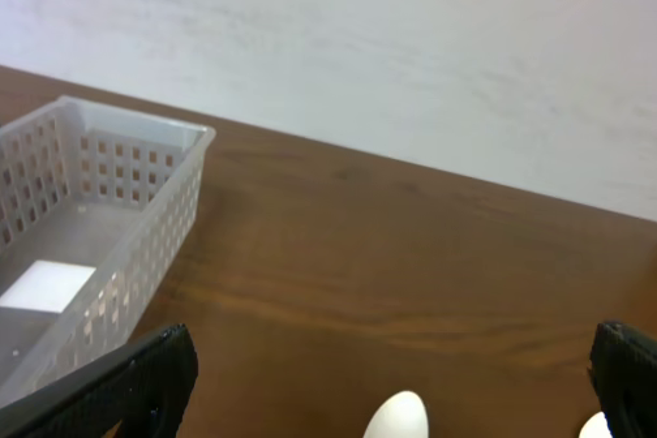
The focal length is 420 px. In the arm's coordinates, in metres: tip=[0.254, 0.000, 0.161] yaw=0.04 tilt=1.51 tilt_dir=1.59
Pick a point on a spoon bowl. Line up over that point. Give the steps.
Spoon bowl: at (398, 416)
Where the gripper would land: below the picture
Error right in the picture ≈ 0.049 m
Error up in the picture ≈ 0.108 m
Picture right, in the arm's axes = (cos(yaw), sin(yaw)) = (cos(0.04), sin(0.04)) = (0.999, 0.040)
Picture up, in the arm's axes = (-sin(yaw), cos(yaw)) = (-0.040, 0.999)
Move = error right * picture right + error up * picture up = 0.049 * (0.999, 0.040) + 0.108 * (-0.040, 0.999) = (0.045, 0.110) m
New position = tip + move = (0.254, 0.000) + (0.045, 0.110) = (0.299, 0.110) m
Distance to move = sqrt(0.045^2 + 0.110^2) = 0.119 m
Already lined up (within 0.02 m)? 0.119 >= 0.02, so no
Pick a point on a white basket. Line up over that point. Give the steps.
White basket: at (155, 217)
Where the gripper would land: below the picture
Error right in the picture ≈ -0.123 m
Error up in the picture ≈ 0.153 m
Picture right, in the arm's axes = (cos(yaw), sin(yaw)) = (cos(0.04), sin(0.04)) = (0.999, 0.040)
Picture up, in the arm's axes = (-sin(yaw), cos(yaw)) = (-0.040, 0.999)
Move = error right * picture right + error up * picture up = -0.123 * (0.999, 0.040) + 0.153 * (-0.040, 0.999) = (-0.129, 0.148) m
New position = tip + move = (0.254, 0.000) + (-0.129, 0.148) = (0.125, 0.148) m
Distance to move = sqrt((-0.129)^2 + 0.148^2) = 0.196 m
Already lined up (within 0.02 m)? 0.196 >= 0.02, so no
